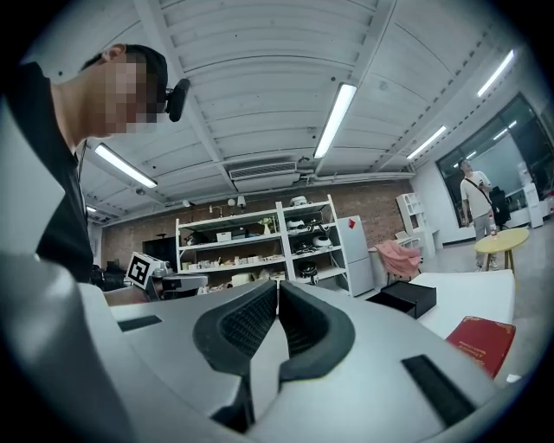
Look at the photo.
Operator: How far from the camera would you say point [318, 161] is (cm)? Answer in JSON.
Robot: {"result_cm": 271.4}
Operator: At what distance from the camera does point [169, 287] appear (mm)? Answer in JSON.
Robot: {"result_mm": 215}
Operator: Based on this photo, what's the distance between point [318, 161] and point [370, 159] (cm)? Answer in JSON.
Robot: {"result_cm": 168.3}
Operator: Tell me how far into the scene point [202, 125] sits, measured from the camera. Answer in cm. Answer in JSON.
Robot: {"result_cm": 136.4}
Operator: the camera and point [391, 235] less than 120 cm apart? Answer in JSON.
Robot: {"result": false}
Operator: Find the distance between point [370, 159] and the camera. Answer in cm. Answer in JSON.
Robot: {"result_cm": 298.6}
